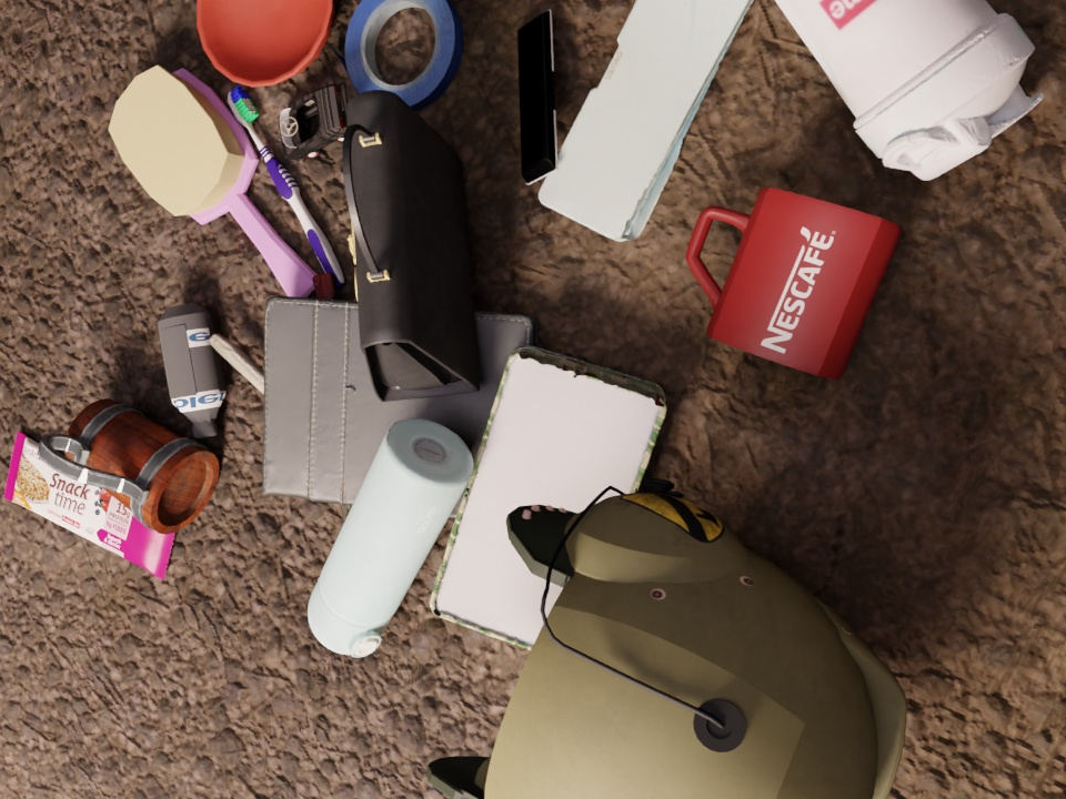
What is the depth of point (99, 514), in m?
0.925
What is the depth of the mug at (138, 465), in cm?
84.9
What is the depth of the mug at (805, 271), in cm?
63.7
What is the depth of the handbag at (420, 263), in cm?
65.4
